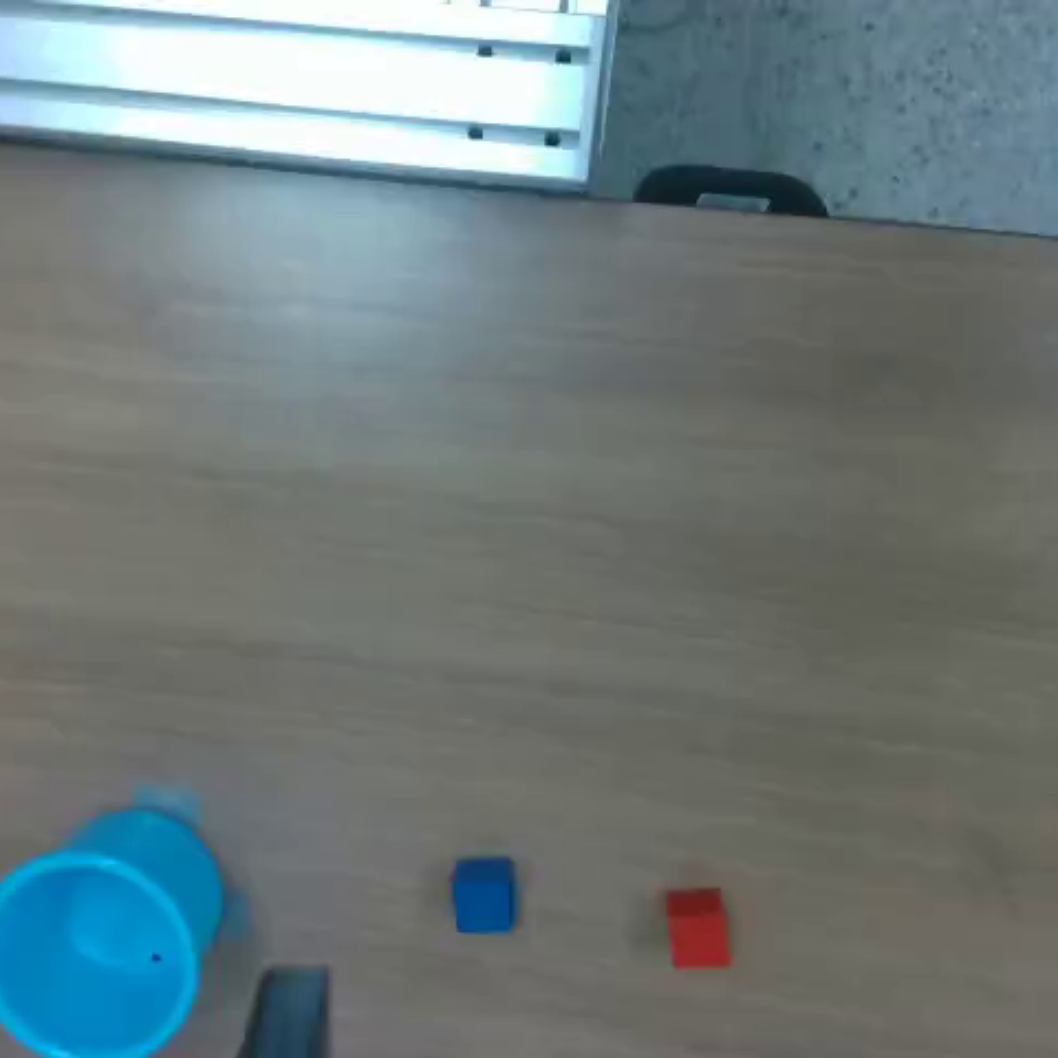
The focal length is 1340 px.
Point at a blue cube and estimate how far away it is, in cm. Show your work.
Pixel: (486, 880)
Endpoints: (484, 858), (484, 933)
Span in pixels = 933 - 858 = 75 px
Actual span ~ 3.4 cm
Depth = focal length * actual span / span in pixels = 1340 * 3.4 / 75 = 60.7 cm
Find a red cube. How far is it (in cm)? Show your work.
Pixel: (699, 946)
Endpoints: (695, 892), (701, 966)
Span in pixels = sqrt((701 - 695)**2 + (966 - 892)**2) = 74 px
Actual span ~ 3.2 cm
Depth = focal length * actual span / span in pixels = 1340 * 3.2 / 74 = 57.9 cm
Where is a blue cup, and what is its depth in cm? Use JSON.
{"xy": [93, 937], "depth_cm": 66.0}
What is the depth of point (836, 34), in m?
1.16
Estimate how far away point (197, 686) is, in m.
0.63
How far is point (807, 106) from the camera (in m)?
1.17
